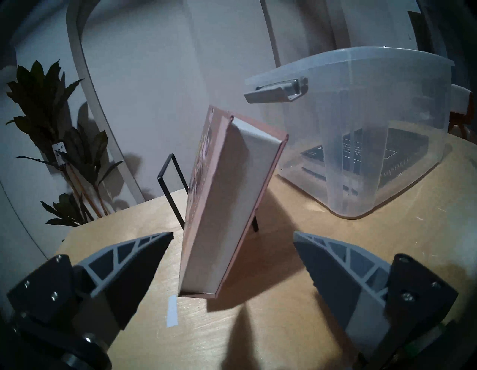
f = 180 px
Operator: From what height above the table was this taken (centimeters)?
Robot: 21.0 centimeters.
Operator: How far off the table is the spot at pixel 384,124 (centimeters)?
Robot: 14.1 centimeters.
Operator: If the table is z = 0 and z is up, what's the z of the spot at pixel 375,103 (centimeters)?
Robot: 16.8 centimeters.
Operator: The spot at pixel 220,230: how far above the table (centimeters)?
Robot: 11.8 centimeters.
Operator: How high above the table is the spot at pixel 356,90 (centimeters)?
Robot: 18.6 centimeters.
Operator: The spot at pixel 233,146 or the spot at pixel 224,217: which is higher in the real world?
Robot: The spot at pixel 233,146.
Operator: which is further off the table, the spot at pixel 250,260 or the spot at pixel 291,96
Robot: The spot at pixel 291,96.
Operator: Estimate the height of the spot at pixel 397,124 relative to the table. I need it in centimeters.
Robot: 13.4 centimeters.
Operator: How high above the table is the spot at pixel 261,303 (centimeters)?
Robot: 0.0 centimeters.
